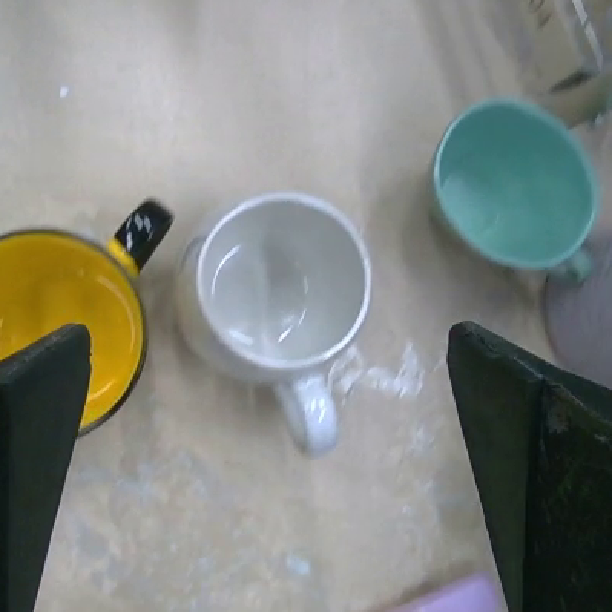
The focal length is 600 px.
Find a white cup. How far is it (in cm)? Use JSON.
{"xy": [278, 287], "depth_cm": 34.7}
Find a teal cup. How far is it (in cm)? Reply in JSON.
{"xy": [513, 184], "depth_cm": 35.8}
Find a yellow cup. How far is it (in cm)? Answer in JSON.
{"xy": [26, 319], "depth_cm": 29.8}
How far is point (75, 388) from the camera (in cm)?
13.9
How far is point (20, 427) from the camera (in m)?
0.109
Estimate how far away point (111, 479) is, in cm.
32.3
